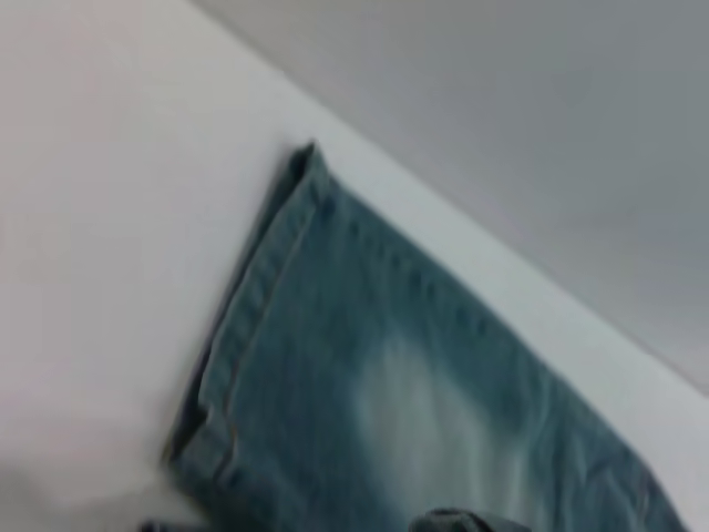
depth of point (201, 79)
Roughly 32.1 centimeters.
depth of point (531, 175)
Roughly 42.9 centimeters.
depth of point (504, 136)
Roughly 39.8 centimeters.
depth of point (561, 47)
Roughly 34.0 centimeters.
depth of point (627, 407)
Roughly 56.4 centimeters.
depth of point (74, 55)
Roughly 27.1 centimeters.
